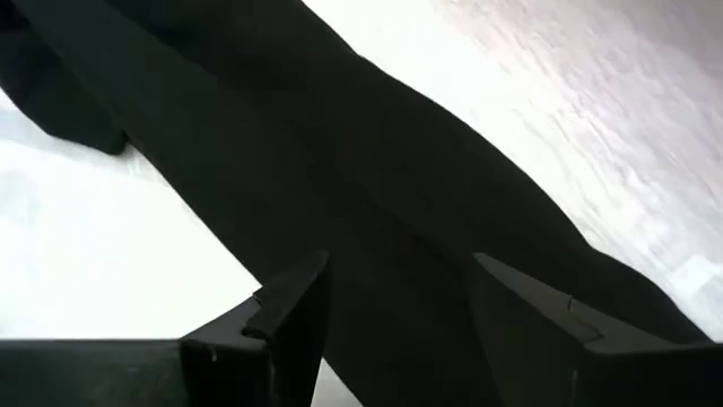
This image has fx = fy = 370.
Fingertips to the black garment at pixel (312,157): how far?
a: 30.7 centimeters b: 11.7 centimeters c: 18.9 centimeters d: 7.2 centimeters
b
